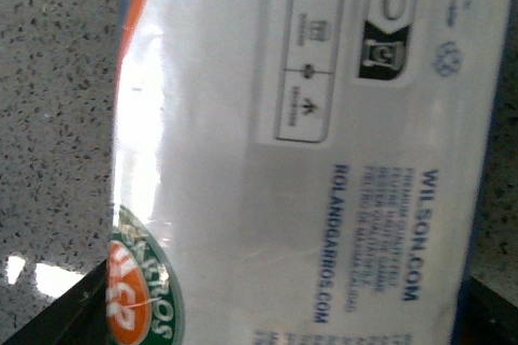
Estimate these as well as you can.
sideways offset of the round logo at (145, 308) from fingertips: left: 23 millimetres
